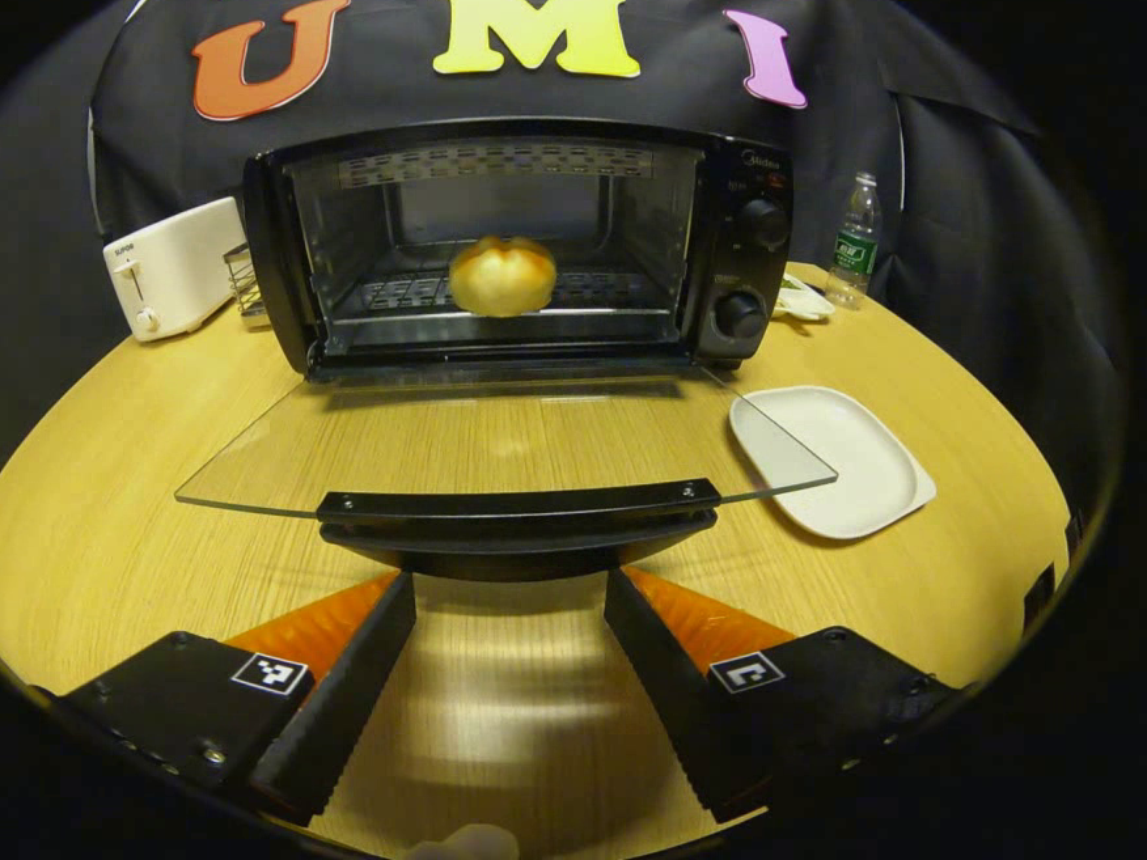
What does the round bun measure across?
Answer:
About 0.063 metres
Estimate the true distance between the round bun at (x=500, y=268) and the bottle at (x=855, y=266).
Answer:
About 0.476 metres
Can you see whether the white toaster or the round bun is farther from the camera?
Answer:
The white toaster
